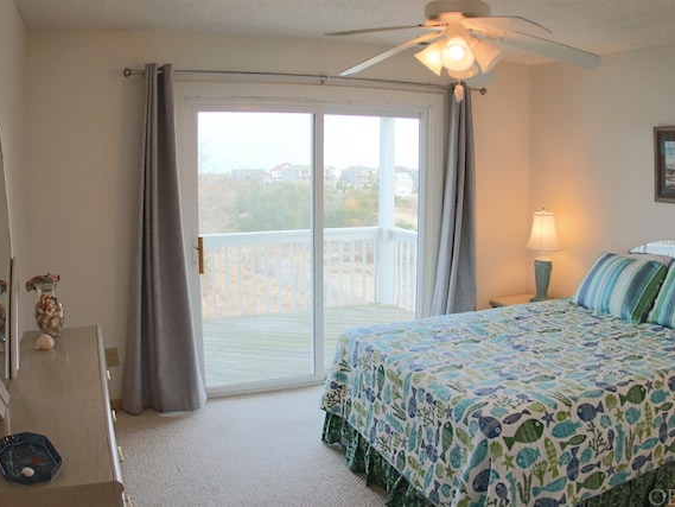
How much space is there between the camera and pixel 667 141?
3941 millimetres

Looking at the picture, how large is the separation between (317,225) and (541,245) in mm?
1644

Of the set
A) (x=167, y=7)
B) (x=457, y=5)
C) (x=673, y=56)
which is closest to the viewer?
(x=457, y=5)

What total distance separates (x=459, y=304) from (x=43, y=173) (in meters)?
2.97

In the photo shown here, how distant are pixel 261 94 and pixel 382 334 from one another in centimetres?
177

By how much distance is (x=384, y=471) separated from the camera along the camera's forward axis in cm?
302

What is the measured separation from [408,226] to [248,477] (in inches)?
92.8

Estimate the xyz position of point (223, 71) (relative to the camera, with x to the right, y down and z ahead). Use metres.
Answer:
(-0.71, -1.13, 3.97)

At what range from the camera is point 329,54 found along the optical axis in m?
4.24

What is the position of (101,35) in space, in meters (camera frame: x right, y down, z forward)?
(-1.40, -1.29, 3.77)

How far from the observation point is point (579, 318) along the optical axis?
3789mm

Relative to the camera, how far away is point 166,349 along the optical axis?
13.0ft

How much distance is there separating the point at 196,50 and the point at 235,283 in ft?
5.11

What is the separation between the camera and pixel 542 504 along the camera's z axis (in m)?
2.41

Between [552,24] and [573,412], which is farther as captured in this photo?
[552,24]

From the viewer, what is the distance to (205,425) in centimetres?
384

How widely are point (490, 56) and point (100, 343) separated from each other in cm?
205

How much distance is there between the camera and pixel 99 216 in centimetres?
390

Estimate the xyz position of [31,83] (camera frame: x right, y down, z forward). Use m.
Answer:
(-1.77, -0.98, 3.67)

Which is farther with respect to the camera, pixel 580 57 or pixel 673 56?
pixel 673 56

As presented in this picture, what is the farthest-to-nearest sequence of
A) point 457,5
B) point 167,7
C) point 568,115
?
point 568,115 > point 167,7 > point 457,5

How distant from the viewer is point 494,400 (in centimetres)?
252

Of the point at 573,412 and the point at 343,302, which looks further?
the point at 343,302
